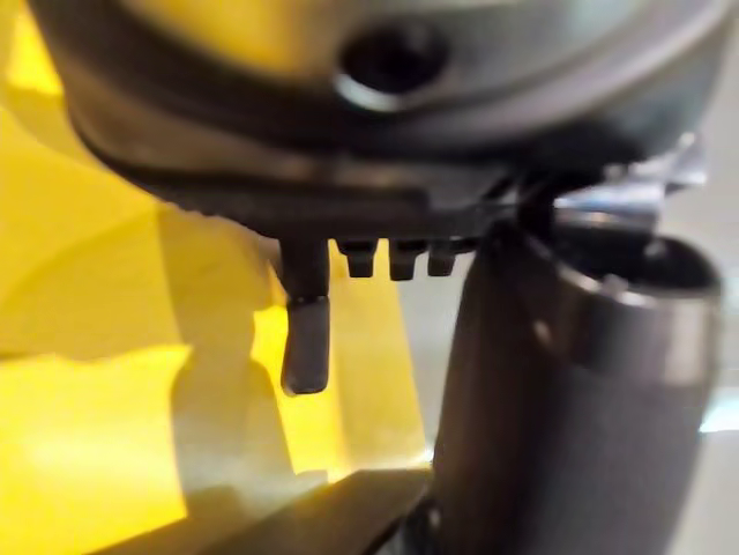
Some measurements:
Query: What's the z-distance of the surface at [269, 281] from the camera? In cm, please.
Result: 12.1 centimetres.
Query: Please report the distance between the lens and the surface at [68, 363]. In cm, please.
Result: 8.1 centimetres.
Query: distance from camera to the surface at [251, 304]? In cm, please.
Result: 11.5 centimetres.
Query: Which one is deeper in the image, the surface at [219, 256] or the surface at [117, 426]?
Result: The surface at [219, 256].
